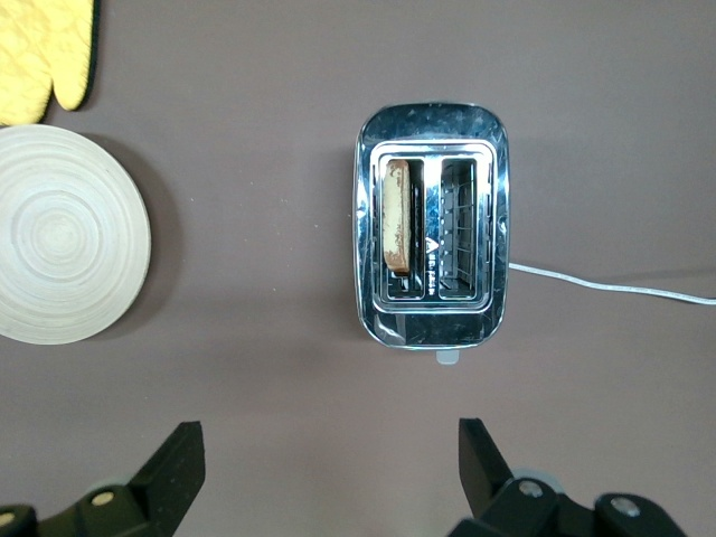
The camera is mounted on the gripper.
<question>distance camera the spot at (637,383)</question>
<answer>24.3 inches.</answer>
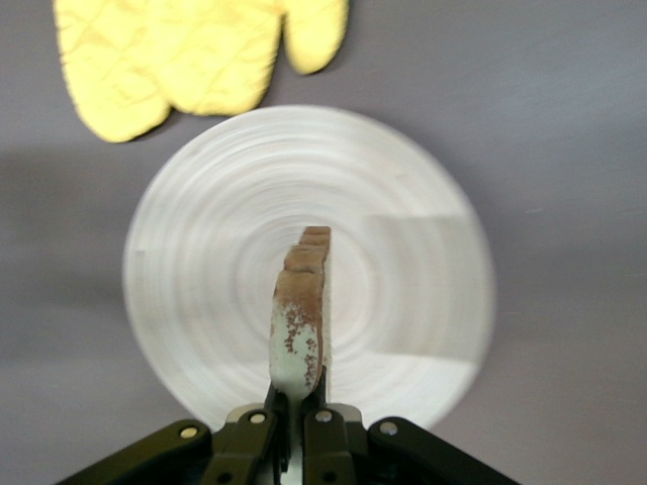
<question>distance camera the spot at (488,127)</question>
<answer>11.9 inches.</answer>
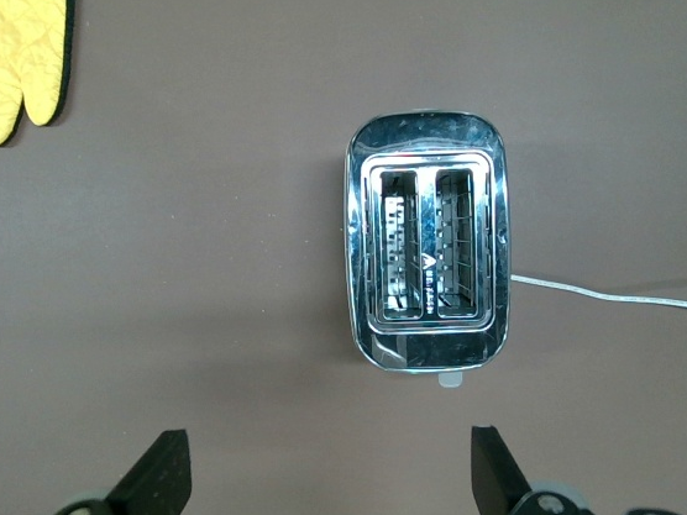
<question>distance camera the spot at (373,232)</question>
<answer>17.8 inches.</answer>
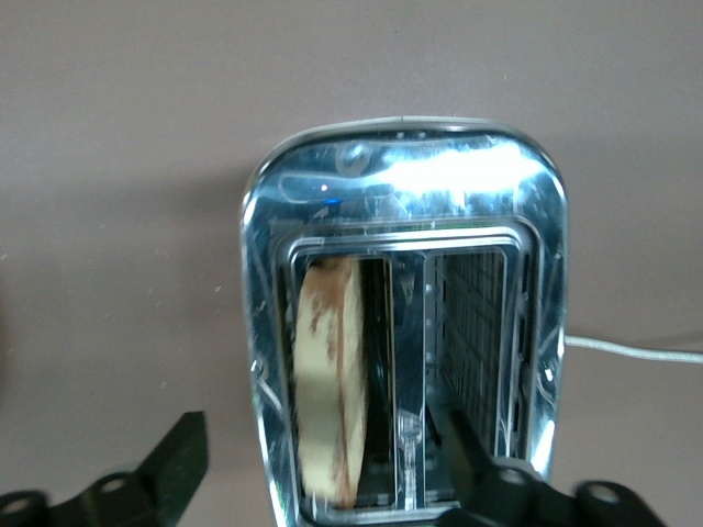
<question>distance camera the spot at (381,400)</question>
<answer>8.8 inches.</answer>
